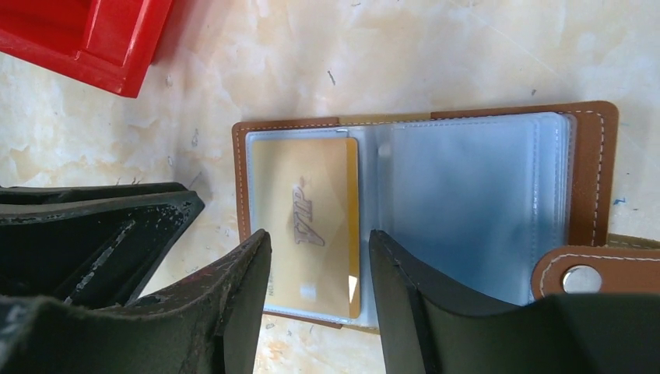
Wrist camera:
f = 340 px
If the camera panned right, would the brown card holder at pixel (595, 113)'s distance from the centre of the view grow?
no
Would the horizontal pixel coordinate of the centre be smaller than that of the brown card holder at pixel (595, 113)?
yes
